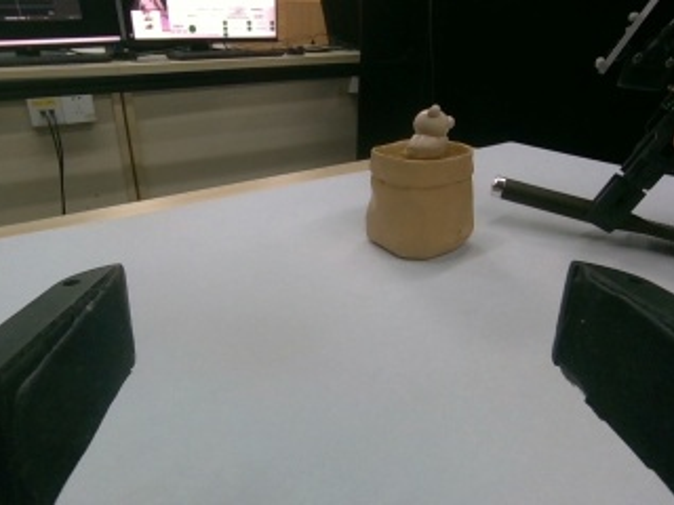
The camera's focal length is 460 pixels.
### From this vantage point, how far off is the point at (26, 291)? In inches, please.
About 11.6 in.

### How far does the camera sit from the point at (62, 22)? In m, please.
About 1.449 m.

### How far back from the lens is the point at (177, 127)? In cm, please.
About 144.2 cm.

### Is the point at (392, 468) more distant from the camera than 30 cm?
Nope.

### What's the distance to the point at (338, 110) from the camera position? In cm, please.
About 172.5 cm.

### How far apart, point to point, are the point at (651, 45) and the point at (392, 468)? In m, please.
About 0.324 m.

